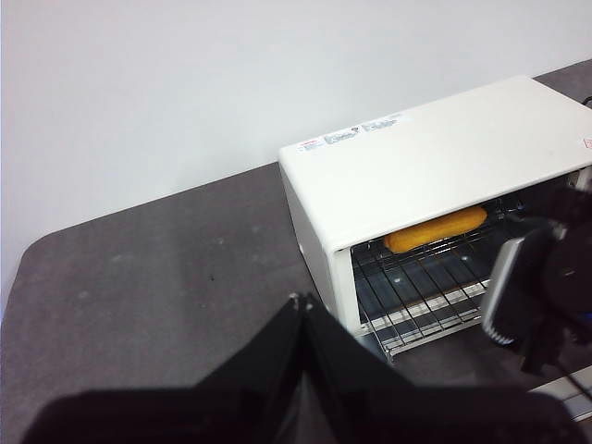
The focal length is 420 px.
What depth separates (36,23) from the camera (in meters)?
0.644

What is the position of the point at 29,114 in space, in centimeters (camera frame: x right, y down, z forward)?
(-46.6, -18.5, 71.8)

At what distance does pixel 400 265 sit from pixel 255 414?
21.63 inches

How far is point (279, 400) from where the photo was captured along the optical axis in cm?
8.3

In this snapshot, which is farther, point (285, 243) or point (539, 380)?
point (285, 243)

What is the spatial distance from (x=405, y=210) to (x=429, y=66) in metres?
0.585

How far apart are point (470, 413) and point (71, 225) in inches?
37.28

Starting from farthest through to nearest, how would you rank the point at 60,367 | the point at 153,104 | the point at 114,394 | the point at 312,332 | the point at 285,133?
1. the point at 285,133
2. the point at 153,104
3. the point at 60,367
4. the point at 312,332
5. the point at 114,394

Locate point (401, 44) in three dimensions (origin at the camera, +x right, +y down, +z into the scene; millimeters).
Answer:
(193, -349, 827)

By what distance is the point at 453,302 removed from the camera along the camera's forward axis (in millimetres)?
540

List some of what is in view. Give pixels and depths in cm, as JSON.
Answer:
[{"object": "oven", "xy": [425, 157], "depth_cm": 46.5}]

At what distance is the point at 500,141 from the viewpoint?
1.513 ft

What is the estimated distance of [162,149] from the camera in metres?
0.819

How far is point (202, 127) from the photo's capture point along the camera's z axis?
2.676 feet

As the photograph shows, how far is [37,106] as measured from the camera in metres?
0.714

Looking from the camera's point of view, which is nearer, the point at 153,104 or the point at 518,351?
the point at 518,351

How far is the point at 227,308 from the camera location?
62.5cm

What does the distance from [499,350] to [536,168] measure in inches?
8.75
